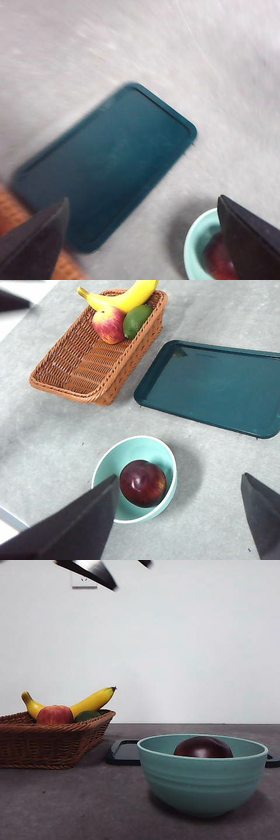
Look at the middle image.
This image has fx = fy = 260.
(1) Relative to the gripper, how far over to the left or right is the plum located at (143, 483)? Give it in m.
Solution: Left: 0.046 m
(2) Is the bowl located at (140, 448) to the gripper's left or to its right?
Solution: Left
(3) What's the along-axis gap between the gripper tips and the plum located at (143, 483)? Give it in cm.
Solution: 18.1 cm
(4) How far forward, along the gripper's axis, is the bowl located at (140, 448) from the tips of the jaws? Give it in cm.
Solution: 25.1 cm
